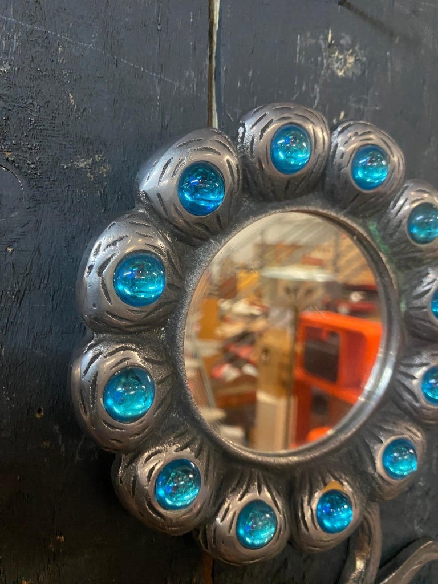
What would you say the width of the inner rim of frame at 376,373 is, in inches?
=> Approximately 3.4 inches
Verify: width of the circular mirror glass at 283,333 > 6.9 inches? (Y/N)
=> N
Give me the depth of the circular mirror glass at 283,333. (in inches)
=> Approximately 9.6 inches
How far away does the inner rim of frame at 376,373 sit from the point where this was shot, in inches?
=> Approximately 10.0 inches
Width across the turquoise blue stone at 129,394, please. (in inches)
=> Approximately 0.7 inches
